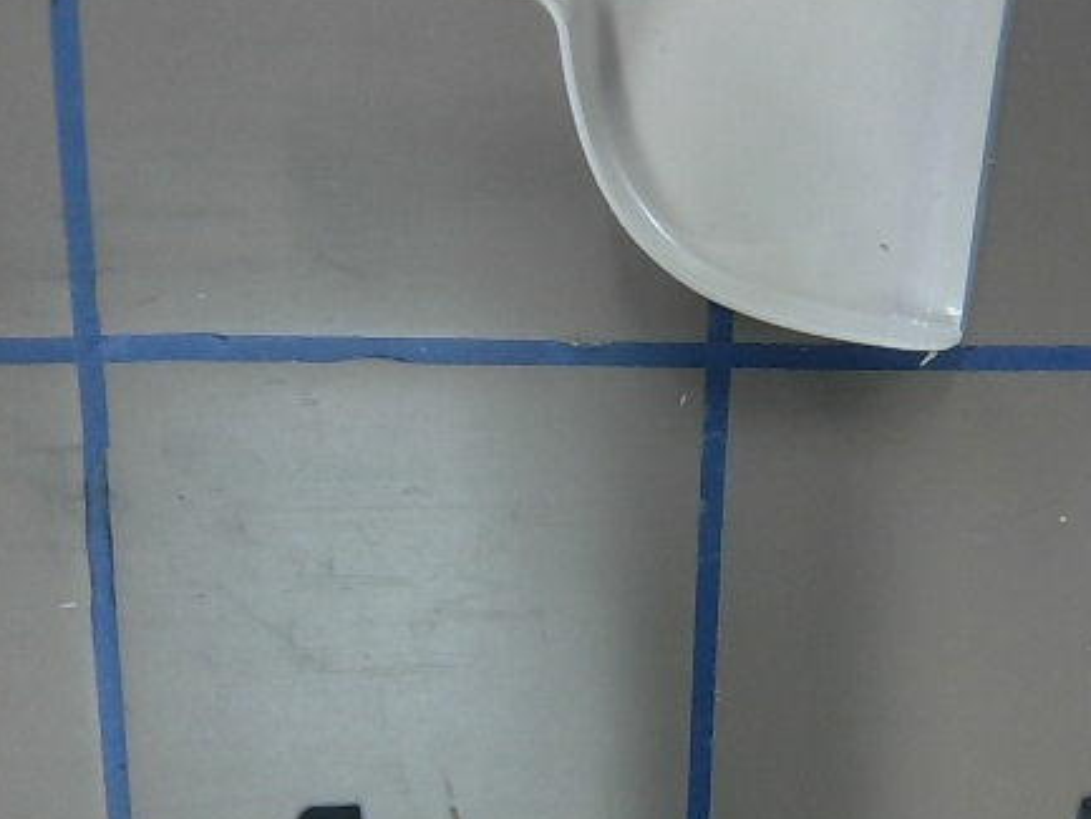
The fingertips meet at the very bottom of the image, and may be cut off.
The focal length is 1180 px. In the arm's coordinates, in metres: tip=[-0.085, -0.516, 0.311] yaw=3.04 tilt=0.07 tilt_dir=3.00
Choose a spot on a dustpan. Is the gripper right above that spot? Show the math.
Dustpan: at (817, 129)
Going straight down, the gripper lands at: (628, 459)
Gap right in the picture ≈ 0.073 m
Gap up in the picture ≈ 0.123 m
Picture right, in the arm's axes = (cos(yaw), sin(yaw)) = (cos(3.04), sin(3.04)) = (-0.995, 0.101)
Picture up, in the arm's axes = (-sin(yaw), cos(yaw)) = (-0.101, -0.995)
Move = gap right * picture right + gap up * picture up = 0.073 * (-0.995, 0.101) + 0.123 * (-0.101, -0.995) = (-0.085, -0.115) m
Goal = tip + move = (-0.085, -0.516) + (-0.085, -0.115) = (-0.170, -0.631) m
Length of the move = sqrt((-0.085)^2 + (-0.115)^2) = 0.143 m
Lined up (within 0.02 m)? 0.143 >= 0.02, so no
